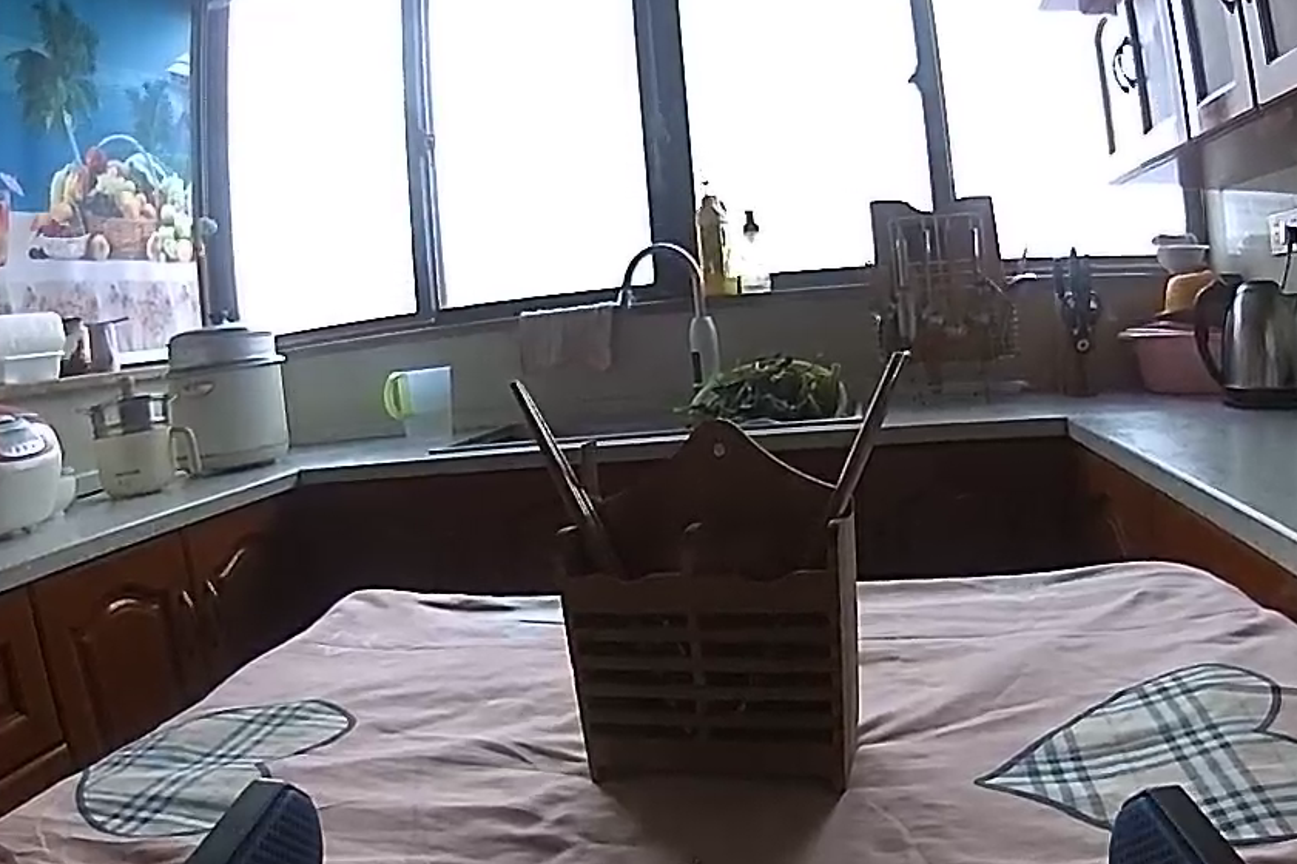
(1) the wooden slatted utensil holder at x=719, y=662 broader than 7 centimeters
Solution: Yes
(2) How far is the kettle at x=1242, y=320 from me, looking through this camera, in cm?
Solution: 143.2 centimeters
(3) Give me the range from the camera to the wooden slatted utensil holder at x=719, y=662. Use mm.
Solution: 472 millimeters
